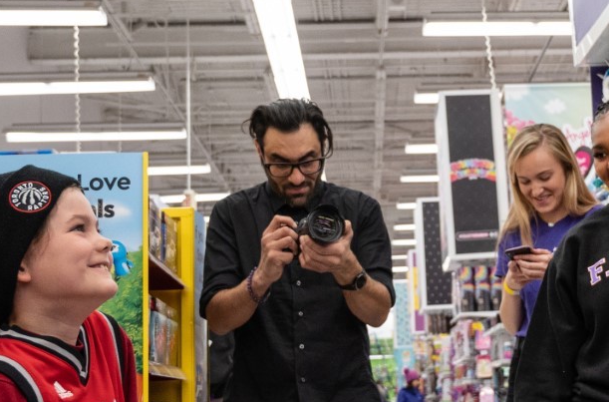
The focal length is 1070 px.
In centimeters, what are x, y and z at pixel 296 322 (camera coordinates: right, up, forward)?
(-2, -31, 283)

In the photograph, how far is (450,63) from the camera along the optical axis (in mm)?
17097

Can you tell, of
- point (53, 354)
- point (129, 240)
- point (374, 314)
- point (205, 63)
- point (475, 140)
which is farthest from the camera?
point (205, 63)

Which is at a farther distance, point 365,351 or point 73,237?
point 365,351

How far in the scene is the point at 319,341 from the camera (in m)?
2.81

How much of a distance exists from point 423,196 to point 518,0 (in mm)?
11264

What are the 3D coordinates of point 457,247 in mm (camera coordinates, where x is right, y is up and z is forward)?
(1233, -379, 8591)

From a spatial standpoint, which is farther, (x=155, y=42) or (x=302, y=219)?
(x=155, y=42)

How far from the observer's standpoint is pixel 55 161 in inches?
135

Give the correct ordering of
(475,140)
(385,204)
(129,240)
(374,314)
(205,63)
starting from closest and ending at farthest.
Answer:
(374,314), (129,240), (475,140), (205,63), (385,204)

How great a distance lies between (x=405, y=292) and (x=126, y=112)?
15409 millimetres

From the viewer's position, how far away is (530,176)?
3123mm

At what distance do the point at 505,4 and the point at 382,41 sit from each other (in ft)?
6.12

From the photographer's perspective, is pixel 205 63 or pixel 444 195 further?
pixel 205 63

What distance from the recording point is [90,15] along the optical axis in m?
10.2

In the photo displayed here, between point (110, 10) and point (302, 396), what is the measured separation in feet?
39.1

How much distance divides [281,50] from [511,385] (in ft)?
29.0

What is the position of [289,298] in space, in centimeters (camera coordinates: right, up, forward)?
(-4, -25, 286)

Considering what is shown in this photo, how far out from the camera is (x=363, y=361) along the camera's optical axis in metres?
2.85

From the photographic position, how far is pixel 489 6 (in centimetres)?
1521

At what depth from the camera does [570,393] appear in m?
2.37

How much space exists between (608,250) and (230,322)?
996 mm

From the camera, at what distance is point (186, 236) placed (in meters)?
4.30
